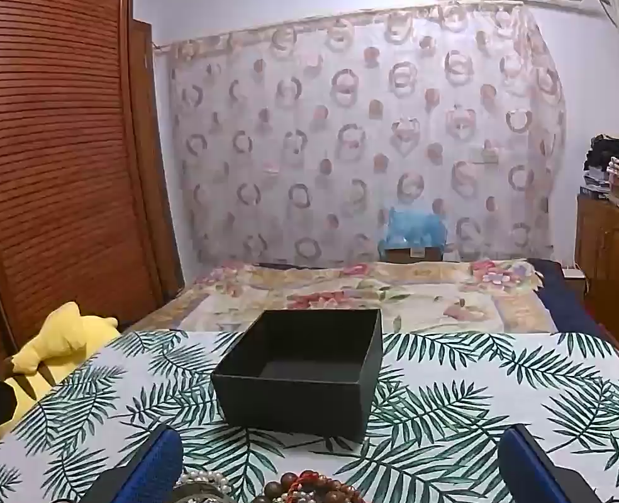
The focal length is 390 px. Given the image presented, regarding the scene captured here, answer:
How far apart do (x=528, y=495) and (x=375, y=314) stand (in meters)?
0.310

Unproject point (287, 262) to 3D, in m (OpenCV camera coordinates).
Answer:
(-0.133, 0.067, 2.395)

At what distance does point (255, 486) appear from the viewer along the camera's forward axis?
24.8cm

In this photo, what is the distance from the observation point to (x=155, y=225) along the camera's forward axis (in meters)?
1.512

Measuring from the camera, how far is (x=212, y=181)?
7.802 feet

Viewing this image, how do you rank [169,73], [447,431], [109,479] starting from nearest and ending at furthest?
[109,479] < [447,431] < [169,73]

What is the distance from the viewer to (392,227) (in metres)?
2.175

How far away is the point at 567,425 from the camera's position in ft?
0.802

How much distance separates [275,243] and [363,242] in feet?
1.745

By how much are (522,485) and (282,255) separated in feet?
7.644

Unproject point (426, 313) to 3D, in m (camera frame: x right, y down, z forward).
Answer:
(0.356, 0.183, 1.132)

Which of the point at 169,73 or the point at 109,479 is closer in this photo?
the point at 109,479

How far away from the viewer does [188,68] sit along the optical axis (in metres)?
2.219

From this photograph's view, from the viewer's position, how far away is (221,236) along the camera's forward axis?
8.071ft

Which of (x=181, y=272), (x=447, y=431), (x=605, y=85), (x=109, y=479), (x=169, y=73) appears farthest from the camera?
(x=181, y=272)

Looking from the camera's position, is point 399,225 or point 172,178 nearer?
point 399,225

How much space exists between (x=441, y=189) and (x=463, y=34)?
93.6 cm

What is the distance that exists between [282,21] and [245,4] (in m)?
0.302

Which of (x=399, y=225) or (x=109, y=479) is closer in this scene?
(x=109, y=479)

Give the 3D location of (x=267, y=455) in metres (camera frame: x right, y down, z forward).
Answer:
(-0.037, 0.162, 0.280)

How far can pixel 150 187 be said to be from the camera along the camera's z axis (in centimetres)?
147.9

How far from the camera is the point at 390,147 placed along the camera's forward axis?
209.9cm

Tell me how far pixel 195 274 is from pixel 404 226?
1.418 m
